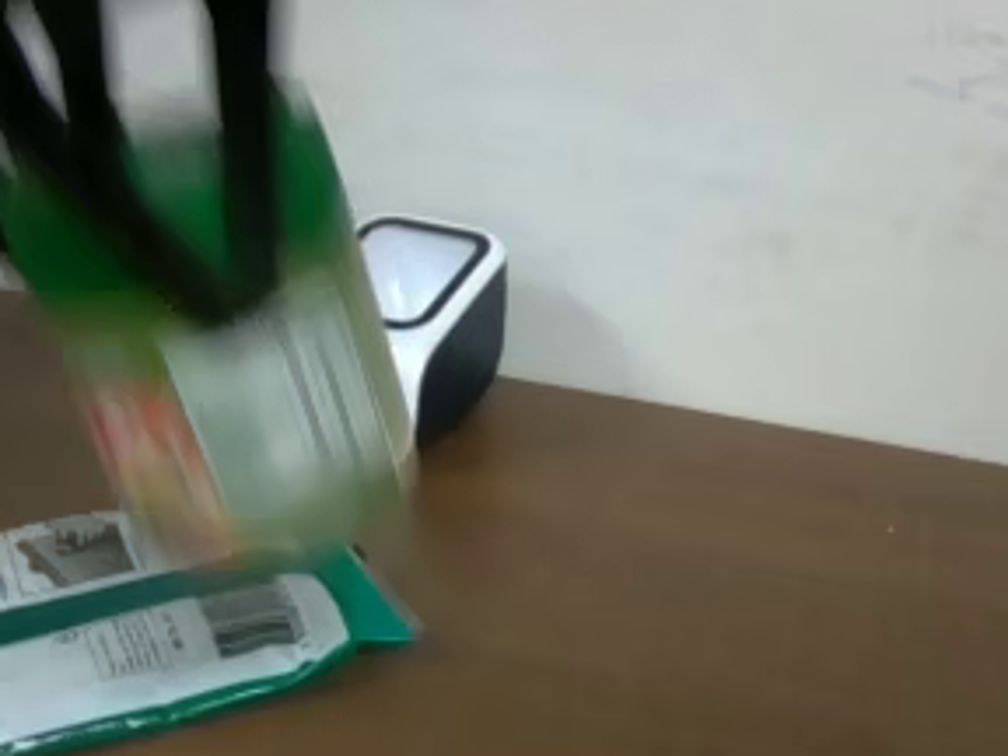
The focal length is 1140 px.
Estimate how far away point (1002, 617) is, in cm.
47.3
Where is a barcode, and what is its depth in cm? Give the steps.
Location: (253, 614)
Edge pixels: (211, 627), (297, 611)
Span in pixels = √((297 - 211)² + (627 - 611)²) = 87 px
Physical span ≈ 2.9 cm
Distance from the camera = focal length × physical span / span in pixels = 1140 × 2.9 / 87 = 38.0 cm
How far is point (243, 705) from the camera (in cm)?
38.3
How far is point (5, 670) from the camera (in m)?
0.367
